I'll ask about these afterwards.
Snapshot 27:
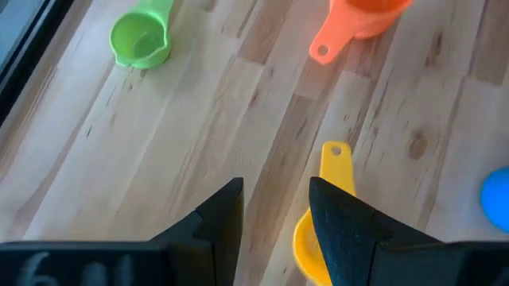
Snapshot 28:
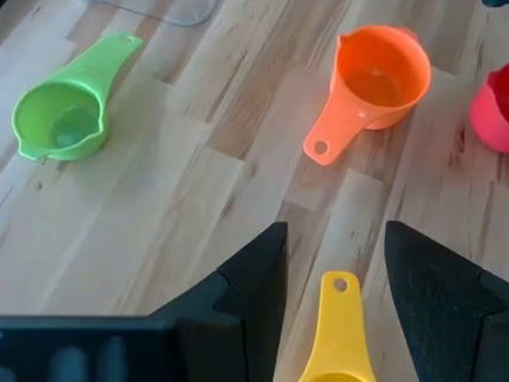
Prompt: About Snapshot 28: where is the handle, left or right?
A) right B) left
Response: A) right

